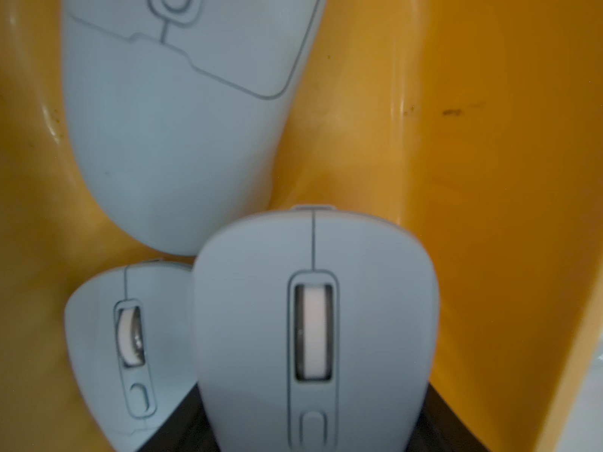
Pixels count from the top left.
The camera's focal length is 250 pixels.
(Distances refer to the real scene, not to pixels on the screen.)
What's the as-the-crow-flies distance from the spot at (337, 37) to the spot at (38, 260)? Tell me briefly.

I get 12.7 cm.

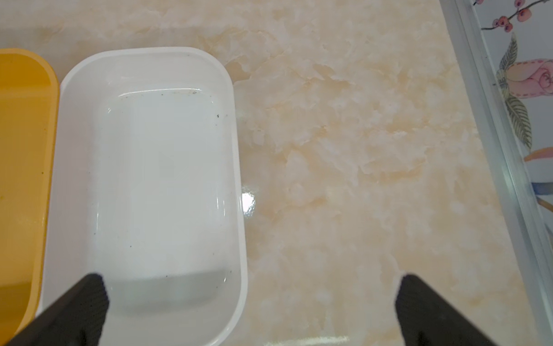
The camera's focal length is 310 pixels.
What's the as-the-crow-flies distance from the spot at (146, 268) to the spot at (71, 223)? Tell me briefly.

I get 8.1 cm.

